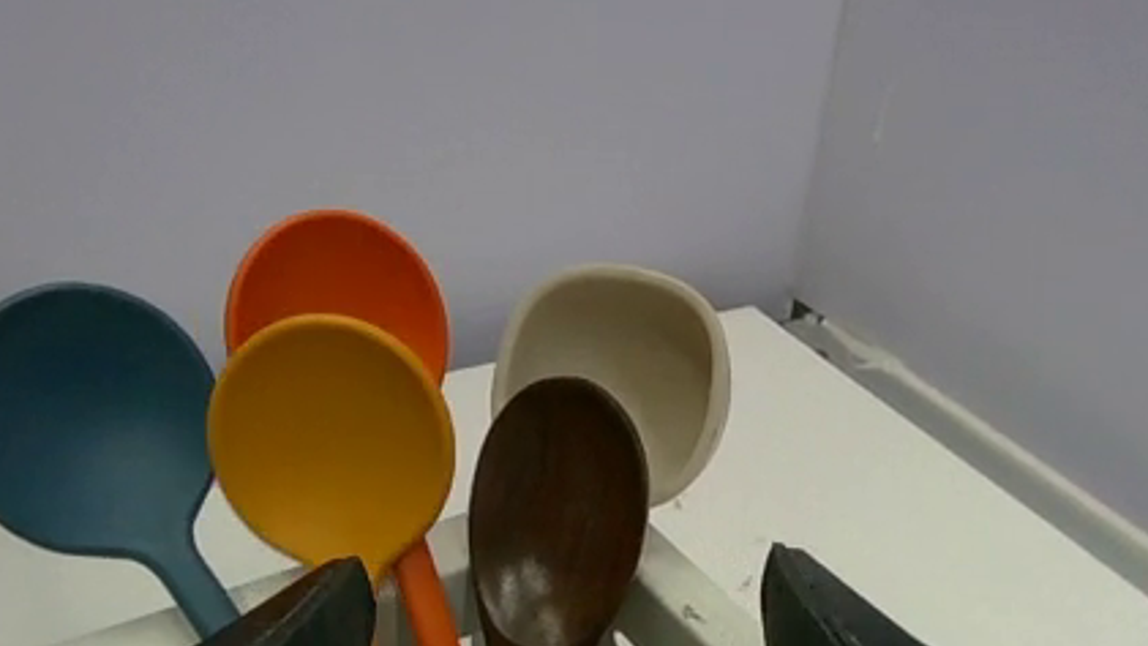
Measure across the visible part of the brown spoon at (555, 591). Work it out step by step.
Physical size ≈ 2.7 cm
Opposite edges: (475, 591), (625, 591)
Size in pixels = 625 - 475 = 150 px
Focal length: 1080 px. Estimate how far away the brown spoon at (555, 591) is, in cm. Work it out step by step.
Depth = focal length × physical size / size in pixels = 1080 × 2.7 / 150 = 19.4 cm
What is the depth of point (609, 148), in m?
0.522
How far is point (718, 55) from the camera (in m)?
0.526
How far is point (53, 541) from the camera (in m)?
0.169
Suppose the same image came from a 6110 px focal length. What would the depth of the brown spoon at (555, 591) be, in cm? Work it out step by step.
Depth = focal length × physical size / size in pixels = 6110 × 2.7 / 150 = 110.0 cm
